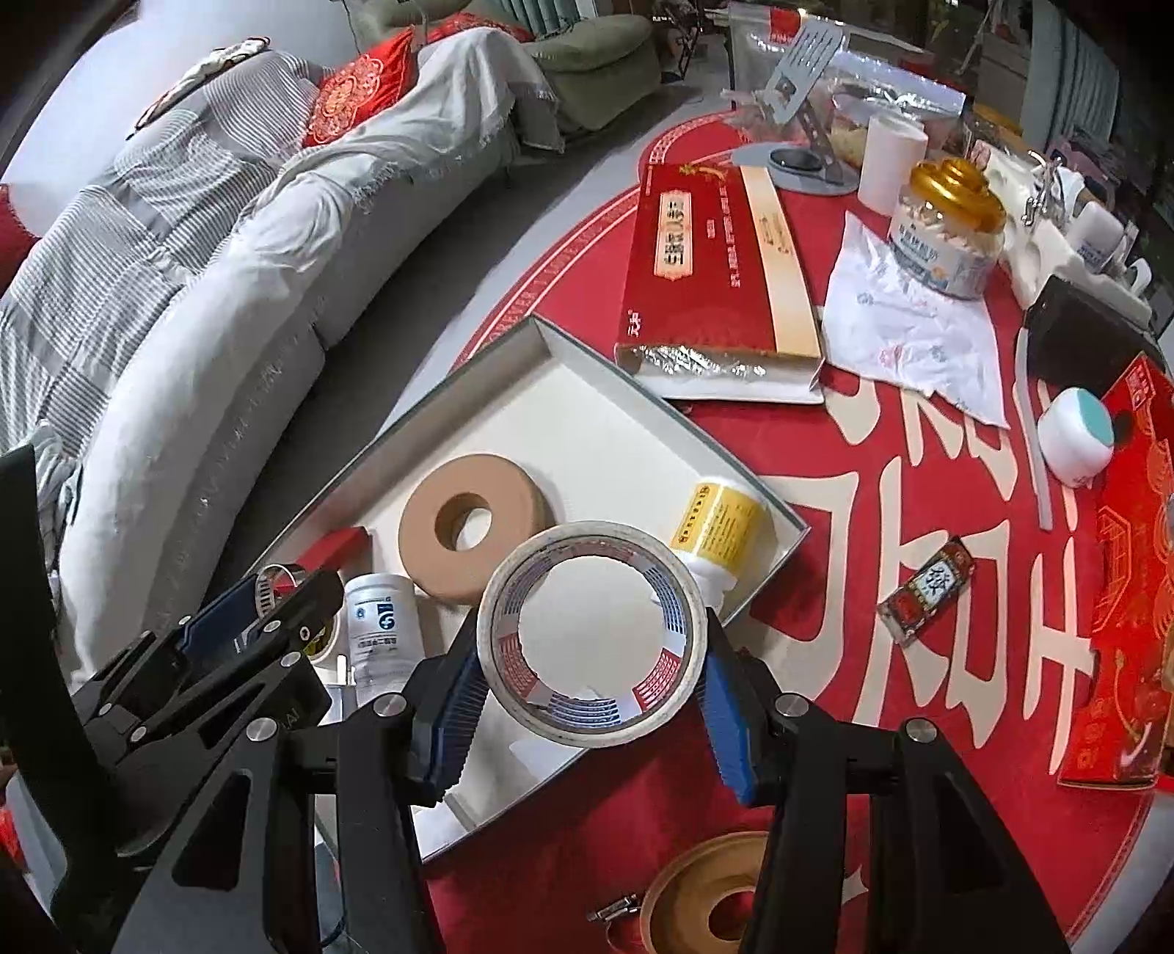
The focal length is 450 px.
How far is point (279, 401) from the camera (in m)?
0.708
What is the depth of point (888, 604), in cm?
18.3
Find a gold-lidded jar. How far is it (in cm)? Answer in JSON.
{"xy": [927, 240], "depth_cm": 23.5}
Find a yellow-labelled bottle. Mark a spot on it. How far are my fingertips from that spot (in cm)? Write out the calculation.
Where the fingertips would meet: pixel (596, 626), depth ≈ 12.9 cm
Yellow-labelled bottle: pixel (711, 541), depth ≈ 18.5 cm
Forward = object depth - fingertip depth = 18.5 - 12.9 = 5.6 cm
Right of the fingertips ≈ 4.9 cm
Down from the fingertips ≈ -2.0 cm
Total distance = √(forward² + right² + down²) = √(5.6² + 4.9² + (-2.0)²) = 7.7 cm
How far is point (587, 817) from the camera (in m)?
0.178
